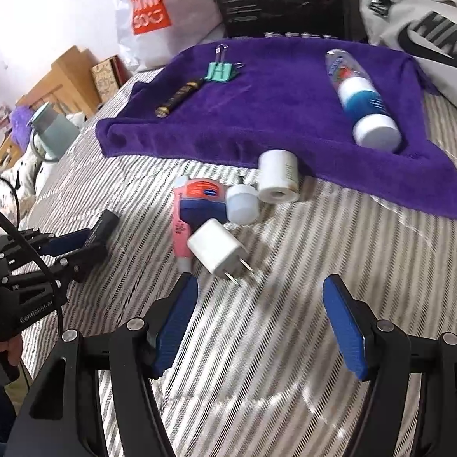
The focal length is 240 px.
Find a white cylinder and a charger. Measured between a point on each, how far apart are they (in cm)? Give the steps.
White cylinder: pixel (278, 177), depth ≈ 16.0 cm
Charger: pixel (211, 243), depth ≈ 14.8 cm
Offset in the image plane ≈ 6.1 cm
Depth offset = 16.0 − 14.8 = 1.2 cm
Distance = √(offset in the image plane² + depth offset²) = √(6.1² + 1.2²) = 6.2 cm
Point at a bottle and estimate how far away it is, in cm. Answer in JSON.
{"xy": [375, 129], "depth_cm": 15.5}
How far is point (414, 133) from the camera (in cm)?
15.3
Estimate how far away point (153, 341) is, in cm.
6.5
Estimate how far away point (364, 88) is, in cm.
17.5
